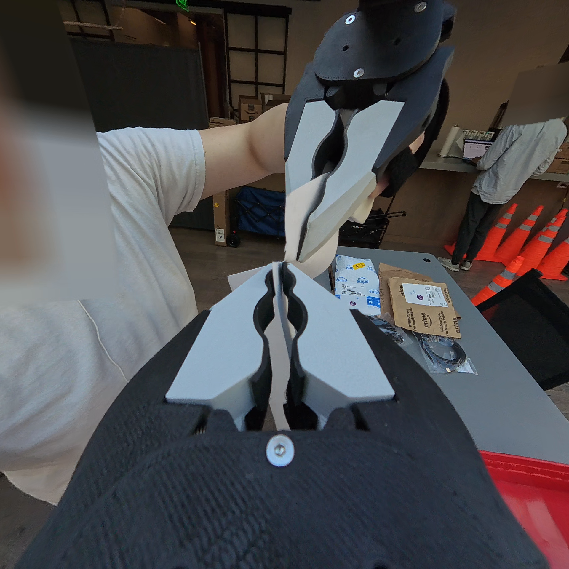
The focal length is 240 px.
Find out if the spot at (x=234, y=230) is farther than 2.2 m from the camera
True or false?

True

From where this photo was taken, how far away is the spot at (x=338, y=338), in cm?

8.2 cm

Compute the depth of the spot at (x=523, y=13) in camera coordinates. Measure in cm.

335.7 cm

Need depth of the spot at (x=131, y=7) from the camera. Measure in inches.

141.8 in

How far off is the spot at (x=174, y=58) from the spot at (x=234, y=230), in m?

1.602 m

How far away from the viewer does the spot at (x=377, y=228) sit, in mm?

2783 mm

